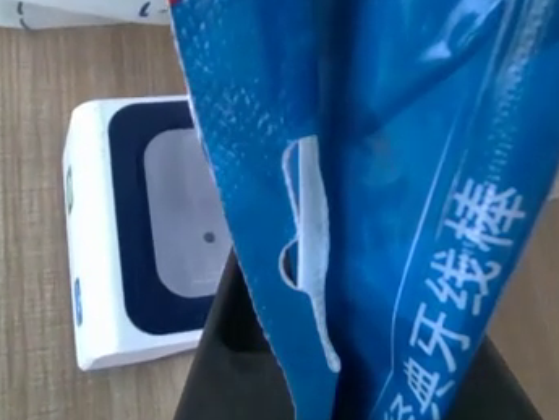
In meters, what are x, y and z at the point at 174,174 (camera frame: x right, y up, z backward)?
(-0.037, 0.012, -0.184)

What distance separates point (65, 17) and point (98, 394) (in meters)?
0.170

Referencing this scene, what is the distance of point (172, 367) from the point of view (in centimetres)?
22.1

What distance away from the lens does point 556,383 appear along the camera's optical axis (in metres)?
0.281

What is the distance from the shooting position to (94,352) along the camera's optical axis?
0.176m

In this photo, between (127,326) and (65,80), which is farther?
(65,80)

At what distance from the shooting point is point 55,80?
24.2cm

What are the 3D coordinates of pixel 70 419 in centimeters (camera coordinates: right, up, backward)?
(-8.0, -8.1, -20.1)

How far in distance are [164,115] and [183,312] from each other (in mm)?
70

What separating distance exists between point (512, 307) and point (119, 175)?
22.1cm

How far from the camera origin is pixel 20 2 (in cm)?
23.1

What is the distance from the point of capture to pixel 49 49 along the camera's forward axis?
0.246 meters

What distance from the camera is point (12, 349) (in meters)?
0.201

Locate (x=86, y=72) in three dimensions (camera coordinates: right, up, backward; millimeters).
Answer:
(-91, 65, -249)

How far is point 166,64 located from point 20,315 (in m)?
0.138

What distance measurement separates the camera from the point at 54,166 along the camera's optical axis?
22.9cm

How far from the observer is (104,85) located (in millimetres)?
251

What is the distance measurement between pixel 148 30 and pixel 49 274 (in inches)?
5.23

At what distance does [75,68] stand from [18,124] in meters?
0.038
